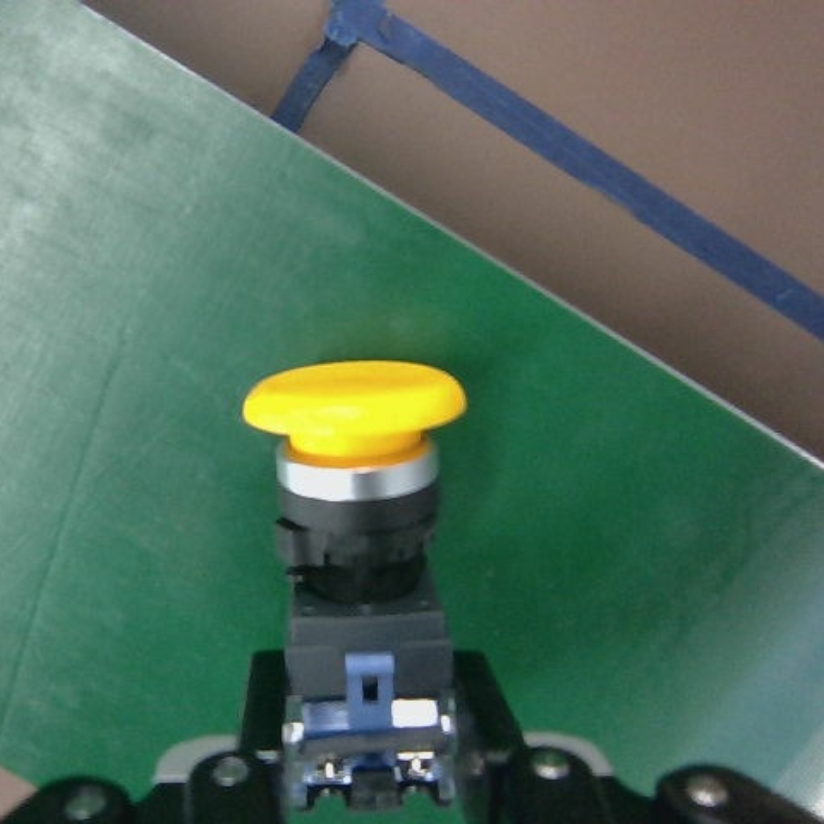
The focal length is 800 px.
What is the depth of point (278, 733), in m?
0.126
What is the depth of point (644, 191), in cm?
22.3
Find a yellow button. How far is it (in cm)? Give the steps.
Position in the image: (351, 412)
Endpoints: (244, 413), (462, 413)
Apparent size = 462 - 244 = 218 px
Physical size ≈ 4.0 cm
Distance = focal length × physical size / apparent size = 800 × 4.0 / 218 = 14.7 cm
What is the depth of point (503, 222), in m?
0.226
